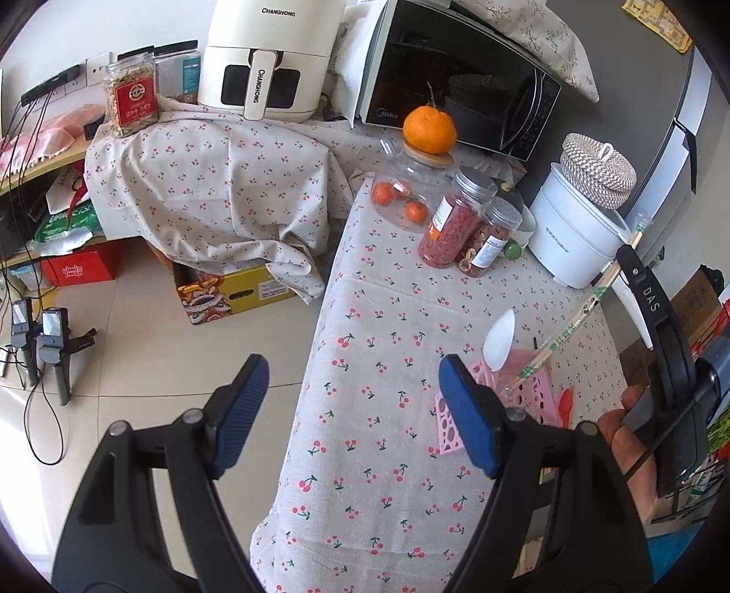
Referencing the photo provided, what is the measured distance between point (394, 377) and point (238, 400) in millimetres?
223

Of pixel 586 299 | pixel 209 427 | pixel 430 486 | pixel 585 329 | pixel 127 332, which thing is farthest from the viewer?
pixel 127 332

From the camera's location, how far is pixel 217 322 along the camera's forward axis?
0.604 metres

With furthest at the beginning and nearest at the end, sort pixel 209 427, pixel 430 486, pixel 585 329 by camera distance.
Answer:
pixel 585 329, pixel 430 486, pixel 209 427

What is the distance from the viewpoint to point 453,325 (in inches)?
13.37

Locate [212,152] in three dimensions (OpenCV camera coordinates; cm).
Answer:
(-22.8, -21.8, 37.9)

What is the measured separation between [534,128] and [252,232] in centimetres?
67.1

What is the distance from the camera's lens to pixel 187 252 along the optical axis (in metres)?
0.469

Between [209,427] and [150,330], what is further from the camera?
[150,330]

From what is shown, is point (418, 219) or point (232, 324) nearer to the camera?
point (418, 219)

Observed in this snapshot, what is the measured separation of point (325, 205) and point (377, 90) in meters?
0.229

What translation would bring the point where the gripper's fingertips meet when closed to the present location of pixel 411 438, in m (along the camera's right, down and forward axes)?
(0.057, 0.113, 0.110)

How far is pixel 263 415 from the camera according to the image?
1.696 ft

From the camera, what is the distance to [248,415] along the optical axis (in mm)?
87

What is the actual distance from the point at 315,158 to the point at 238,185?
138 millimetres

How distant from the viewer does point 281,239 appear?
55.4 centimetres

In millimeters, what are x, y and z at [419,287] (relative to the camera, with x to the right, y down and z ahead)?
(89, 1, 368)

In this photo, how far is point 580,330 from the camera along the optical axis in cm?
39.4

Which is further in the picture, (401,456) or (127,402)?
(127,402)

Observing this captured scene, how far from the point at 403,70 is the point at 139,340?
30.42 inches

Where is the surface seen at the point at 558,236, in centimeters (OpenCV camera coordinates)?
(38.3, -9.3, 41.5)

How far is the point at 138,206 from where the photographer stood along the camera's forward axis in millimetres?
368

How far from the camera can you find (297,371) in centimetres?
58.3

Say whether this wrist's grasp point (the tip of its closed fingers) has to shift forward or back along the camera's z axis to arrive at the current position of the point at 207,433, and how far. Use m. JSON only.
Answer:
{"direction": "back", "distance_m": 0.065}

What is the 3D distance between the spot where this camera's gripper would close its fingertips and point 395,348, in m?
0.181

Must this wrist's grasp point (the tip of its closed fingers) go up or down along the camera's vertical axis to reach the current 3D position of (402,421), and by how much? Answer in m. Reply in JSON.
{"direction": "down", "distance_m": 0.098}

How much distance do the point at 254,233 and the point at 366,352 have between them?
352 mm
